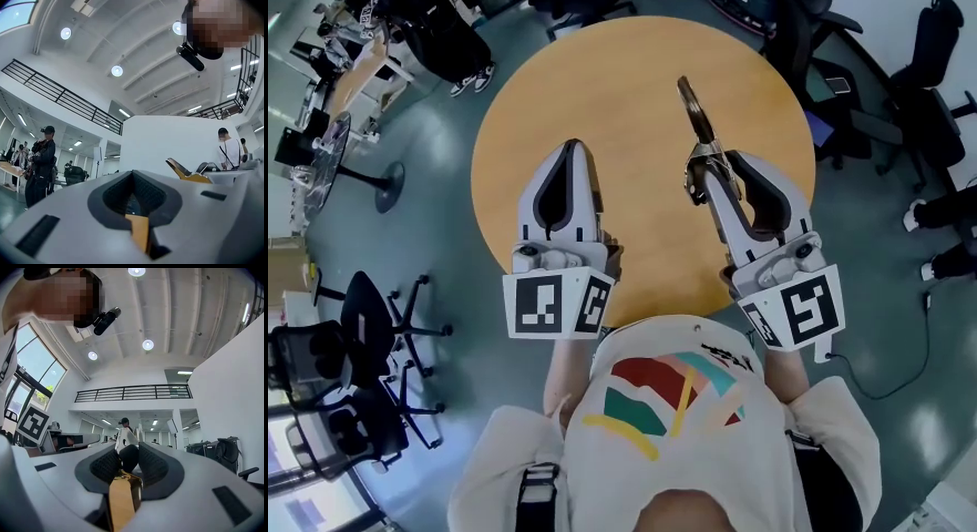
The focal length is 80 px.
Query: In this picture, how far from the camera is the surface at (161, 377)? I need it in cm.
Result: 397 cm
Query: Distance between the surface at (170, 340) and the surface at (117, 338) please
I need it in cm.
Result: 327 cm
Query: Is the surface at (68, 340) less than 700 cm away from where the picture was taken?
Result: yes
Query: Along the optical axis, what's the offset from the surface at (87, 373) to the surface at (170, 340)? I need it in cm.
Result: -95 cm
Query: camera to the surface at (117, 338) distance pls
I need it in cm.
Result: 376 cm
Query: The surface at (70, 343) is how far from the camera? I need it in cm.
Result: 337 cm
